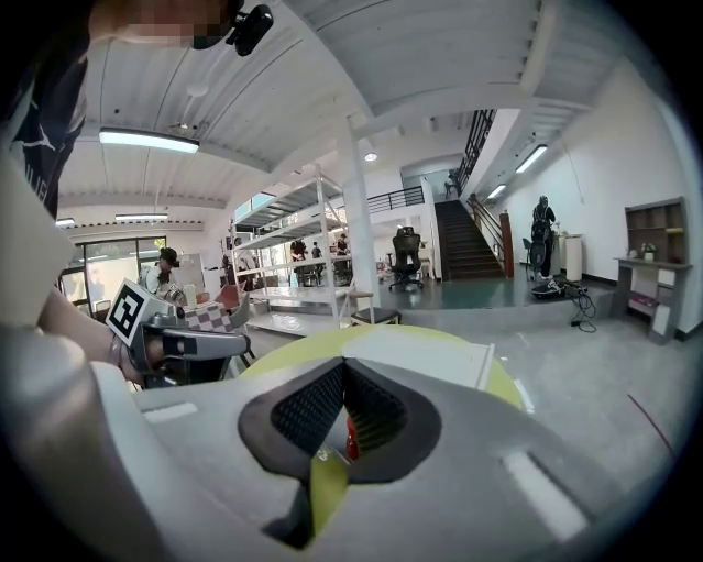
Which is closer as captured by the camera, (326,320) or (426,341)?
(426,341)

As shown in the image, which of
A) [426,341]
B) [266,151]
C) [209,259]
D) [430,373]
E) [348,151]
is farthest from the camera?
[209,259]

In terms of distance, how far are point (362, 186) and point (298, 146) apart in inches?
54.66

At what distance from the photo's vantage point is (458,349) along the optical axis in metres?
0.247

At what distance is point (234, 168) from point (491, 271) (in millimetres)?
5320

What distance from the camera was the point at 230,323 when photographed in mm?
1177

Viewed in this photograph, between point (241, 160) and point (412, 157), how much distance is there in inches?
266.13

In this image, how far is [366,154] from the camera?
5.844 meters

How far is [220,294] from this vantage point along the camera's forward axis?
232.5cm

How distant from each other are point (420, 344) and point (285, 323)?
8.118 ft

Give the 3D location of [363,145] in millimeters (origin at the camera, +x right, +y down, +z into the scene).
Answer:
(508, -5443, 5586)

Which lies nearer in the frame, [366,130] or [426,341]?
[426,341]

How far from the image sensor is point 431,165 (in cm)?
600.0

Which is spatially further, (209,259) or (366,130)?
(209,259)

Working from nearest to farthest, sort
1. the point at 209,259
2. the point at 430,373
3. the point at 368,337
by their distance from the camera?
the point at 430,373, the point at 368,337, the point at 209,259

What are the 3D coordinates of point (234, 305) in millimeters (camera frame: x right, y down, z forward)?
(-2002, 426, 2509)

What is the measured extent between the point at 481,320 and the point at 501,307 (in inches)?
10.35

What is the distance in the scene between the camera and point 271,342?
7.160 ft

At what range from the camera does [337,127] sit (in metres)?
1.757

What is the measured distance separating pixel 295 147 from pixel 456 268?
151.95 inches

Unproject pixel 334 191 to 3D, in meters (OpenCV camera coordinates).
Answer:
(-0.206, -1.125, 1.942)

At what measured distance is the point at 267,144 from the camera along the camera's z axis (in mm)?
1913

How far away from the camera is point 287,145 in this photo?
2.055 meters
